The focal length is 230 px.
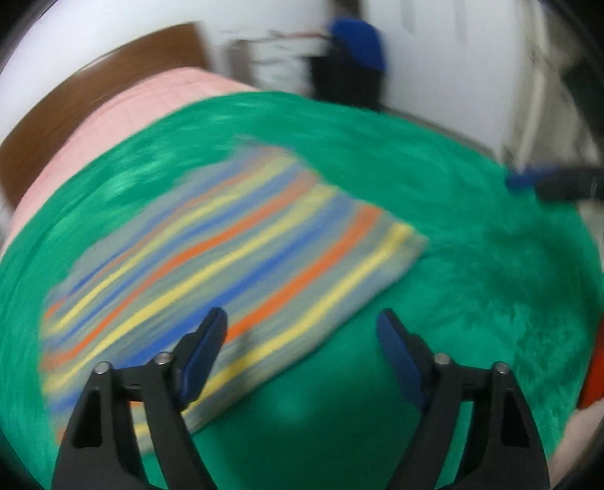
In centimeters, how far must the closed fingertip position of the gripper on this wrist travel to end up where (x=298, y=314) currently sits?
1.4

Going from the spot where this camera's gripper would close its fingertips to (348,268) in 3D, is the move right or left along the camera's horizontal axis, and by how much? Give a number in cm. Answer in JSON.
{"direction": "right", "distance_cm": 3.3}

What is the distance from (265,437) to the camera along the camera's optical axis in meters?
0.096

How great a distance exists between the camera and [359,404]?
0.104m

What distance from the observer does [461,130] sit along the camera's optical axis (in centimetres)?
135.1

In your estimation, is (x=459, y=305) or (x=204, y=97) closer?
(x=459, y=305)

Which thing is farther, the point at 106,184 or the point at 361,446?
the point at 106,184

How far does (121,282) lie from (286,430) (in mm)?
193

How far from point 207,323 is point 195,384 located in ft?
0.102

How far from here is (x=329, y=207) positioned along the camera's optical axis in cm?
20.5

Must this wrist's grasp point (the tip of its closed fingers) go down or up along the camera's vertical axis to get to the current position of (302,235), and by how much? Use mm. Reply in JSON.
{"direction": "up", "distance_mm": 47}

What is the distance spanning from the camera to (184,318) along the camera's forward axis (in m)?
0.147

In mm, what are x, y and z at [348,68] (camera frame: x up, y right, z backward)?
(1343, 353, -1304)

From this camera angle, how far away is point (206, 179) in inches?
10.18

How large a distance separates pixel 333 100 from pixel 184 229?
5.747 ft

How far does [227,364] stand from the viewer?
125mm

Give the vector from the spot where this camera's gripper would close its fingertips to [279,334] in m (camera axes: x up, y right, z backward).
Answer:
(-0.016, -0.012, -0.005)

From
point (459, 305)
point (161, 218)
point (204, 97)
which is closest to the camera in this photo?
point (459, 305)

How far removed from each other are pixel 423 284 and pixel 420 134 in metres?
0.258

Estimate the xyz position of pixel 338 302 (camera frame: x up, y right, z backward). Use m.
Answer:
(-0.032, 0.024, -0.145)

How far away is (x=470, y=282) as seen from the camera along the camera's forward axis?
139 millimetres

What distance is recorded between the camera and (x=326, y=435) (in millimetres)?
94

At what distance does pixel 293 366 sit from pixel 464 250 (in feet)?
0.519

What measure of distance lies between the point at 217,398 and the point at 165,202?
227 millimetres

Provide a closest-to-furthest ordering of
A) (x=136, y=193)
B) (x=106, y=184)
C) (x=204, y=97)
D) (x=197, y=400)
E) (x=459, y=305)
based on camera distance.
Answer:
1. (x=197, y=400)
2. (x=459, y=305)
3. (x=136, y=193)
4. (x=106, y=184)
5. (x=204, y=97)

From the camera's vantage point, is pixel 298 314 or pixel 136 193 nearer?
pixel 298 314

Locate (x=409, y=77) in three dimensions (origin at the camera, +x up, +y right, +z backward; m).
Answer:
(1.452, 0.914, -1.396)
